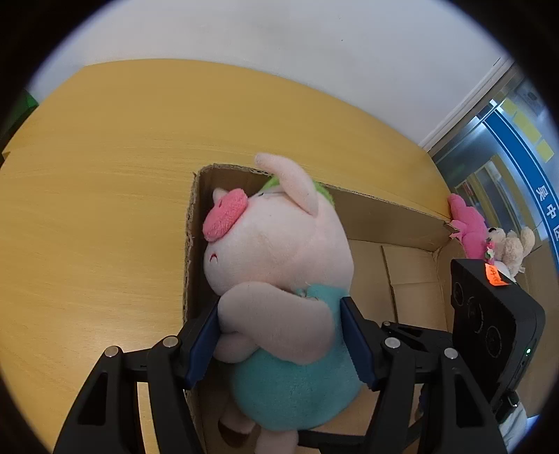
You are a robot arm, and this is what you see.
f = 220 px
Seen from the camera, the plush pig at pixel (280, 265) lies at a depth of 119 mm.
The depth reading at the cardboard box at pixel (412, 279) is 308 mm.
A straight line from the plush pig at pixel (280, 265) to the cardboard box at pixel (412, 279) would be 296 mm long.
